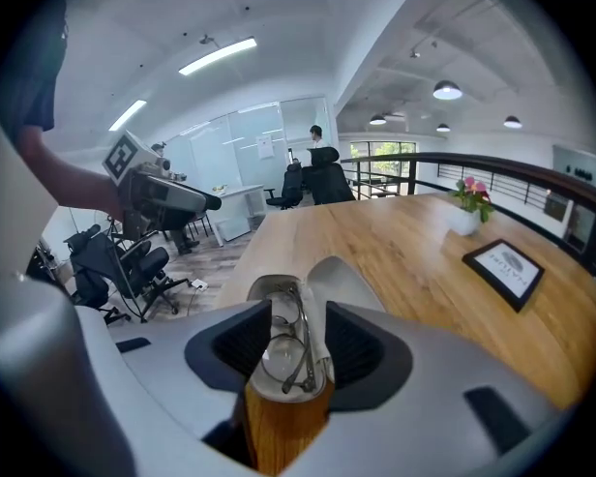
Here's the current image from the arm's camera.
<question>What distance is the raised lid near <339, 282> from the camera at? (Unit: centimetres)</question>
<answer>around 19.3cm</answer>
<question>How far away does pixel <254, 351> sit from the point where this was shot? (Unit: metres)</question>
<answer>around 0.079m</answer>
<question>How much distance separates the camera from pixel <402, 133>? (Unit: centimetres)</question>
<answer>around 424.0cm</answer>
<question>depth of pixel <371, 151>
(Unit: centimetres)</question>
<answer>around 506.0cm</answer>
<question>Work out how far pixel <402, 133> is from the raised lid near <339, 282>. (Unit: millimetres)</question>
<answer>around 7112mm</answer>
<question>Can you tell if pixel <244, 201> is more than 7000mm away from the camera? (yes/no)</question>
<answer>no</answer>
